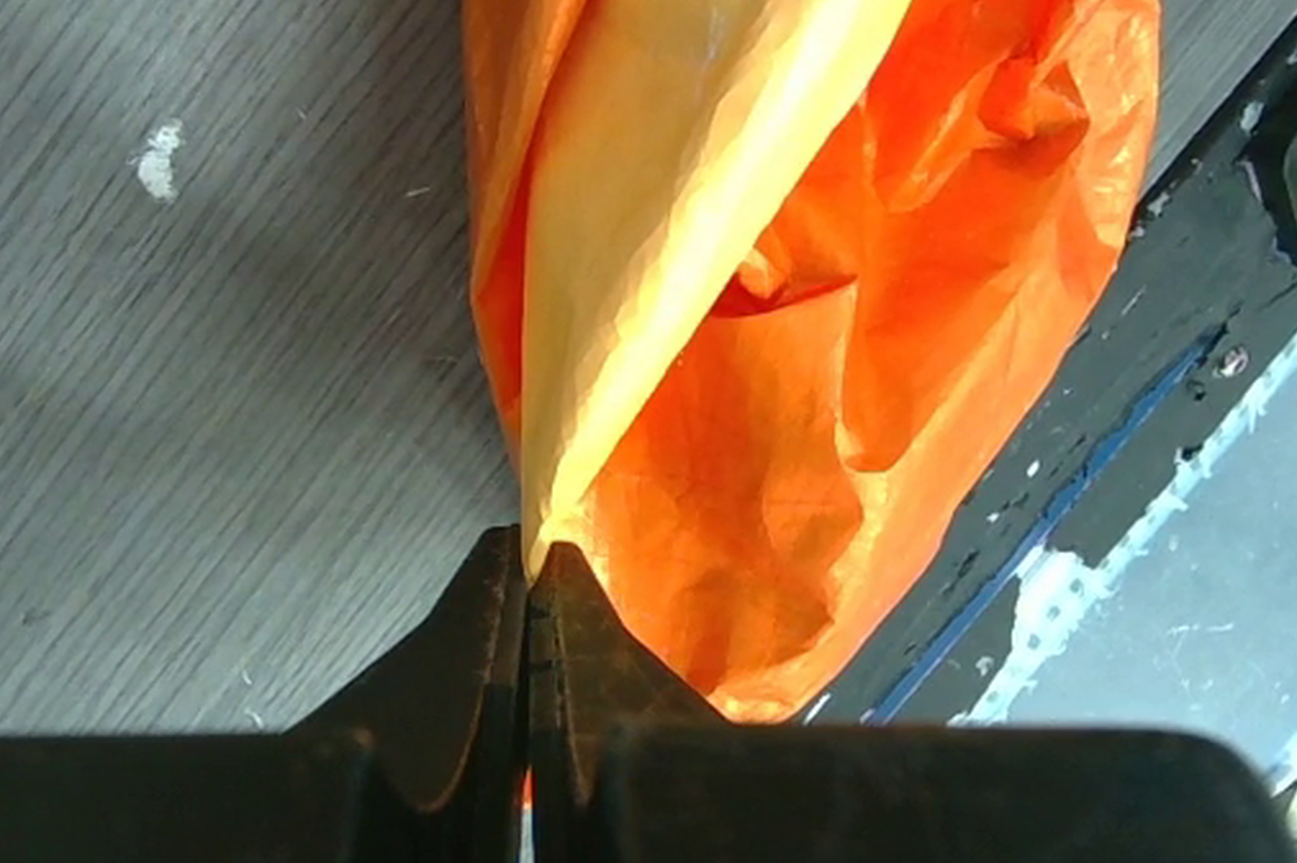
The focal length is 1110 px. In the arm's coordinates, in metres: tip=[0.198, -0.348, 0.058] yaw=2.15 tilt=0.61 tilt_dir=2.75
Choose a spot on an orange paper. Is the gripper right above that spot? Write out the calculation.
Orange paper: at (818, 16)
Going straight down, the gripper lands at: (389, 405)
Offset right in the picture ≈ 0.021 m
Offset up in the picture ≈ 0.070 m
Picture right, in the arm's axes = (cos(yaw), sin(yaw)) = (cos(2.15), sin(2.15)) = (-0.547, 0.837)
Picture up, in the arm's axes = (-sin(yaw), cos(yaw)) = (-0.837, -0.547)
Move = offset right × picture right + offset up × picture up = 0.021 × (-0.547, 0.837) + 0.070 × (-0.837, -0.547) = (-0.070, -0.021) m
New position = tip + move = (0.198, -0.348) + (-0.070, -0.021) = (0.128, -0.369) m
Distance to move = √((-0.070)² + (-0.021)²) = 0.073 m
Lined up (within 0.02 m)? 0.073 ≥ 0.02, so no
